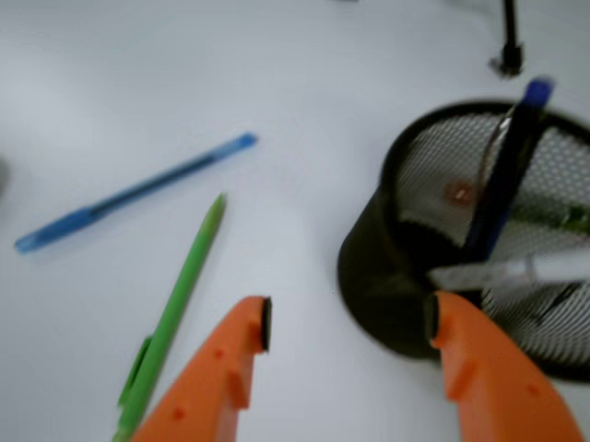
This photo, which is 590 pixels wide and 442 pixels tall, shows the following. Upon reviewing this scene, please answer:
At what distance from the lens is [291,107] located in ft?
0.70

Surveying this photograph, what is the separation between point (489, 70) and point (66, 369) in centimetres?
32.9

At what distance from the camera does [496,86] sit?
0.23 metres

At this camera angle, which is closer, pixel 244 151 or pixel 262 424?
pixel 262 424

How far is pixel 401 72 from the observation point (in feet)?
0.77

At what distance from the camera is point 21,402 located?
0.473ft

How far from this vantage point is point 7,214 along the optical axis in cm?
18.0

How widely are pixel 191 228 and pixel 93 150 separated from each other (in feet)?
0.27

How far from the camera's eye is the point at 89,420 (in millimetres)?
141

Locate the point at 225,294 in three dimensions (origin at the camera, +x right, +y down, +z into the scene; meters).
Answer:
(-0.042, 0.036, 0.167)

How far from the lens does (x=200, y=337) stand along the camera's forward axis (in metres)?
0.16

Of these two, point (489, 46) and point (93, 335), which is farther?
point (489, 46)

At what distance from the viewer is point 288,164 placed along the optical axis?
0.20m

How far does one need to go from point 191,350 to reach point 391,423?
102mm

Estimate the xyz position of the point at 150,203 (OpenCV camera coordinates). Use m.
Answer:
(-0.090, -0.014, 0.184)

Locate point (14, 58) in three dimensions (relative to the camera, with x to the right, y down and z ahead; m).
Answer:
(-0.218, -0.126, 0.229)

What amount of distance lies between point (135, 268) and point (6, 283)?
0.229 ft

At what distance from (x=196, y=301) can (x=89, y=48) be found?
0.689 feet

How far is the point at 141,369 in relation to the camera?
14.5cm

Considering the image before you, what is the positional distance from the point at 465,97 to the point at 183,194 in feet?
0.68

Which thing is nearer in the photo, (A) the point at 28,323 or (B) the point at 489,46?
(A) the point at 28,323
